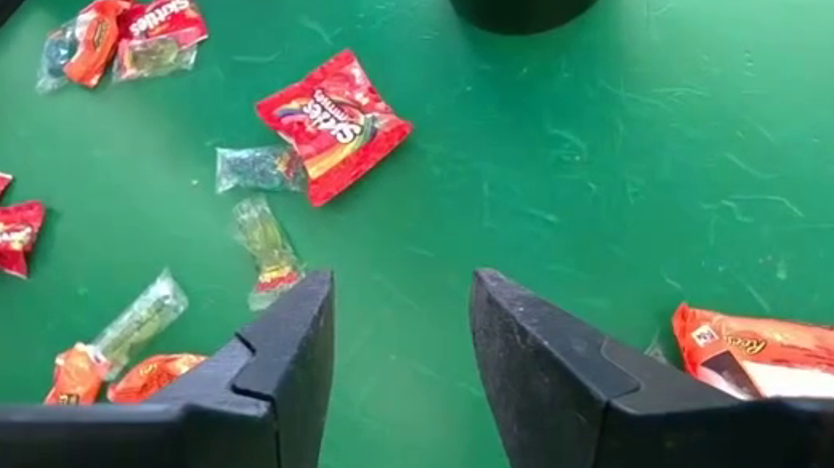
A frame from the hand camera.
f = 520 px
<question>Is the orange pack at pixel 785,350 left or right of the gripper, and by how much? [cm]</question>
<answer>17.1 cm to the right.</answer>
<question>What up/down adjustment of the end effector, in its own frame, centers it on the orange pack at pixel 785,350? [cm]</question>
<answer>8.0 cm down.</answer>
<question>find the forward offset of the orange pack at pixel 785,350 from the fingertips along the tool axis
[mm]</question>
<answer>93 mm.</answer>
